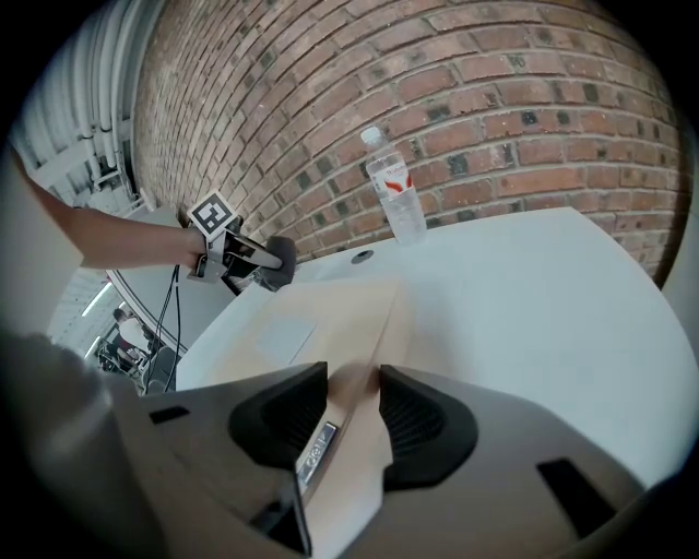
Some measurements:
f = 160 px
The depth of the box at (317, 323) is 0.149 m.
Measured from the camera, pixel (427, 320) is 0.180 m away.
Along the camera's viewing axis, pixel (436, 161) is 0.267 m out.
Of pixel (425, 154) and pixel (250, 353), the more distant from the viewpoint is pixel (425, 154).
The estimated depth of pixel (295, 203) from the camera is 0.463 m.
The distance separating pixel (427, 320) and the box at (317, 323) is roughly 0.124 m.
